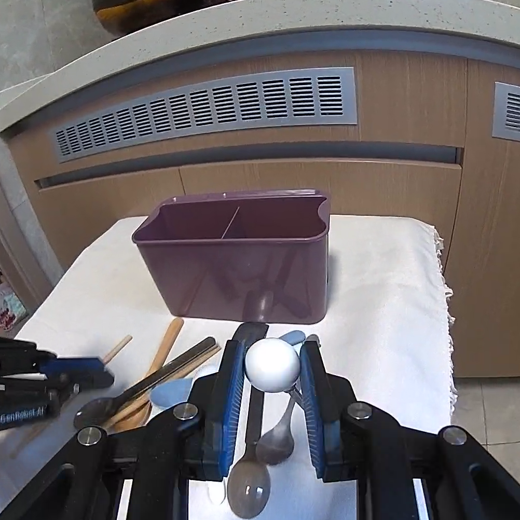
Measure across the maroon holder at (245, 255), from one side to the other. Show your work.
Physical span ≈ 13.4 cm
Opposite edges: (228, 320), (231, 193)
Span in pixels = √((231 − 228)² + (320 − 193)²) = 127 px
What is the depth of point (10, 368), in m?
0.171
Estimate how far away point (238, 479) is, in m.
0.200
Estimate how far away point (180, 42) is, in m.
0.342
